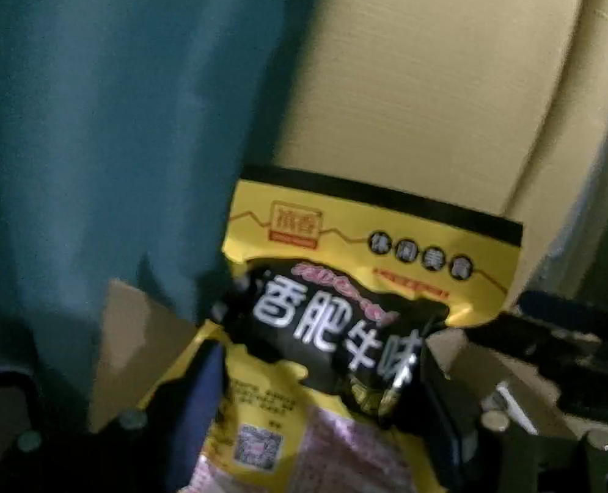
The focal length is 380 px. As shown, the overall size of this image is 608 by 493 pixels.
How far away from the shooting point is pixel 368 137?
0.721 feet

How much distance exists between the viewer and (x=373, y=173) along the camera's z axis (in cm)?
23.4

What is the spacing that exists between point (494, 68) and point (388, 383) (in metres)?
0.221

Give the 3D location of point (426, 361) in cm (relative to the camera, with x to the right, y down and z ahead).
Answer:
(3.3, 3.1, 9.4)

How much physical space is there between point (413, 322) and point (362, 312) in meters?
0.015

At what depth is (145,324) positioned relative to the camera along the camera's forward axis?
0.201 meters

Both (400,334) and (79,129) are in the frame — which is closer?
(400,334)

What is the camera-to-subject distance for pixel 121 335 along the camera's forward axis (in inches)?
6.81

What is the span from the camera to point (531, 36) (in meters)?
0.198

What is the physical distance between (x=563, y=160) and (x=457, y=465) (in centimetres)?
30.7

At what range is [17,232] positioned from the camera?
13.4 cm

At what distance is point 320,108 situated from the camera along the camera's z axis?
0.670 feet

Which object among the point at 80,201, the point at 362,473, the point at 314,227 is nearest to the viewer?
the point at 362,473

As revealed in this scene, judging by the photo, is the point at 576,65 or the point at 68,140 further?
the point at 576,65

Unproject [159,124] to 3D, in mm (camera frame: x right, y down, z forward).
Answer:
(-86, -73, 206)

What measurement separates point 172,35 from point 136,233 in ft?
0.400

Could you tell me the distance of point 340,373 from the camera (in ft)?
0.324

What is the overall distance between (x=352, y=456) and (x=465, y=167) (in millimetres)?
223

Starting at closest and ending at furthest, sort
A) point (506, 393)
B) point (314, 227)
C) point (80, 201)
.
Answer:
point (314, 227), point (80, 201), point (506, 393)

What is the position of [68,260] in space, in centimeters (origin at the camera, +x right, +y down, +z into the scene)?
(-10.9, 0.6, 15.0)

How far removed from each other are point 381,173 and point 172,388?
0.190 meters

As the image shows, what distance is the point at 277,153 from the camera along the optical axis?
22.6 cm

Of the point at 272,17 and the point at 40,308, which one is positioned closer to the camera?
the point at 40,308
